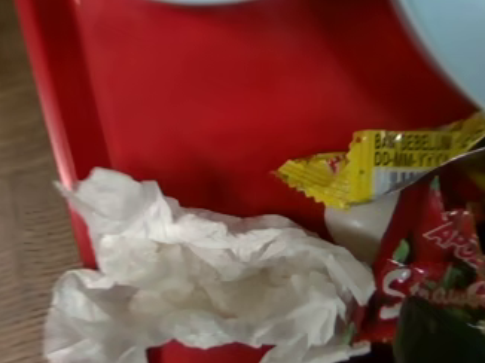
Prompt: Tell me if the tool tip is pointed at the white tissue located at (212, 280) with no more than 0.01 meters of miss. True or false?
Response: false

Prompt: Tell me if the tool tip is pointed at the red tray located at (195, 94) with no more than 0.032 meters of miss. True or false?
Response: true

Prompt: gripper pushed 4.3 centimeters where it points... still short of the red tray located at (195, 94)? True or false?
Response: true

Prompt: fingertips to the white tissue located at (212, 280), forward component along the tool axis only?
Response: 3.4 centimeters

